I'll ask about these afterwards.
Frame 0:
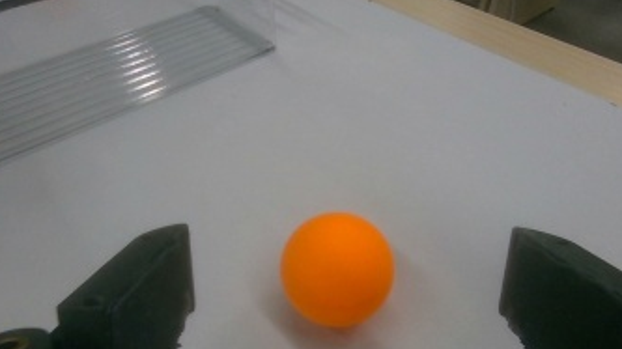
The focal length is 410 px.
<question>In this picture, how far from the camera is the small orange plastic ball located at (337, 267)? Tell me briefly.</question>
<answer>It's 0.133 metres away.</answer>
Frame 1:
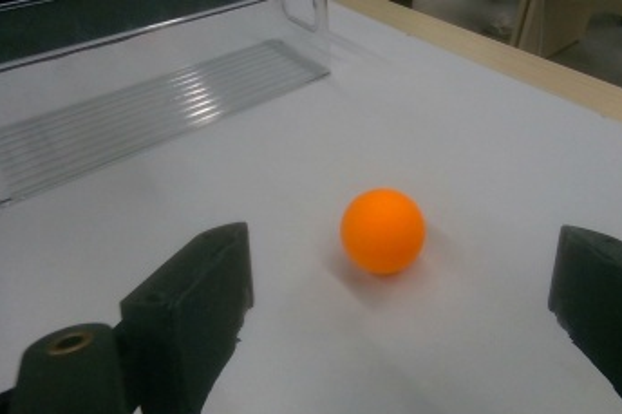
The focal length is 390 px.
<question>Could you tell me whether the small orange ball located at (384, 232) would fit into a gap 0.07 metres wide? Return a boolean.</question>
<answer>true</answer>
